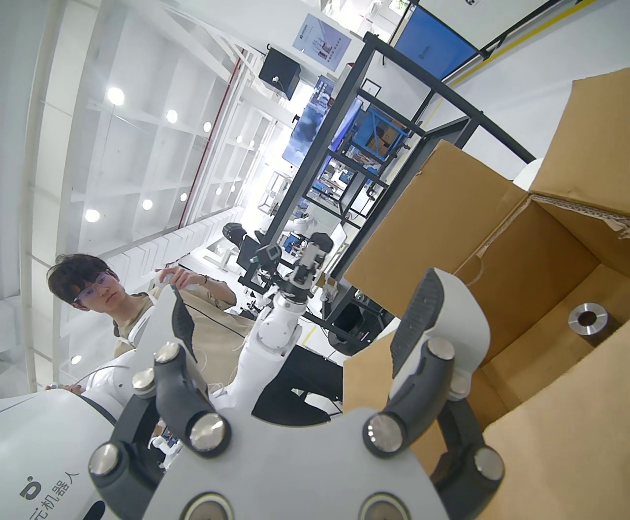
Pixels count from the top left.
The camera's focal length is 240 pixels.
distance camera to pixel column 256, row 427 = 6 centimetres
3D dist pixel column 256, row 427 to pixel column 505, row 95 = 282 centimetres
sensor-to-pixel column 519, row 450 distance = 15 centimetres
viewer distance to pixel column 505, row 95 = 179 centimetres
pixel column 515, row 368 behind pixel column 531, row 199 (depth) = 7 centimetres
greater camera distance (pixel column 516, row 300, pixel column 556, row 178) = Pixel column 516, row 300
